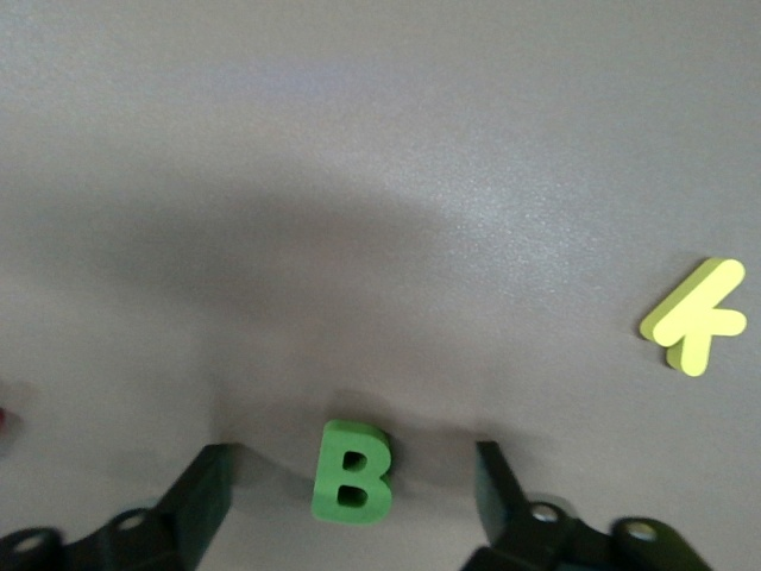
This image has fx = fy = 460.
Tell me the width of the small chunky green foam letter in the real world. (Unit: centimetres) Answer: 2.2 cm
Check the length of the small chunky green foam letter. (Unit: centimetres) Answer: 3.3 cm
